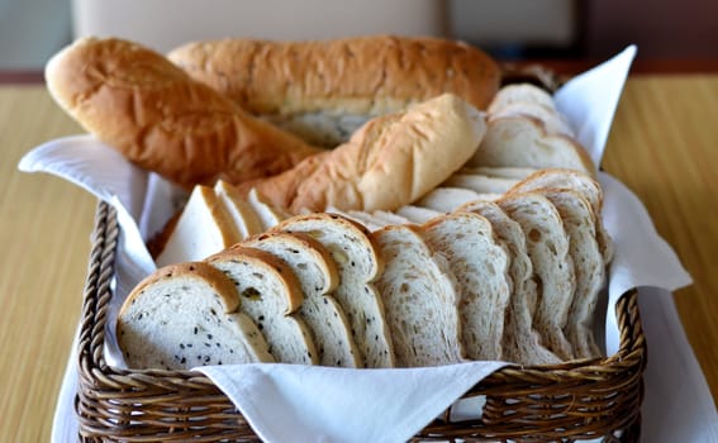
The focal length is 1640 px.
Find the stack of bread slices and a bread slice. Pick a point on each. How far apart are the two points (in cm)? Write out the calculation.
Stack of bread slices: at (390, 267), depth ~ 99.2 cm
Bread slice: at (583, 268), depth ~ 104.0 cm
Difference in the image plane ~ 12.3 cm
Depth difference = 104.0 - 99.2 = 4.8 cm
Distance = sqrt(difference in the image plane**2 + depth difference**2) = sqrt(12.3**2 + 4.8**2) = 13.2 cm
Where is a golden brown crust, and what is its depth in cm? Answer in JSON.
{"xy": [341, 74], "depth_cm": 128.6}
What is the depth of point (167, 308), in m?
0.974
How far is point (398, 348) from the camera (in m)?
1.001
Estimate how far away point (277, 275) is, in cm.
96.1
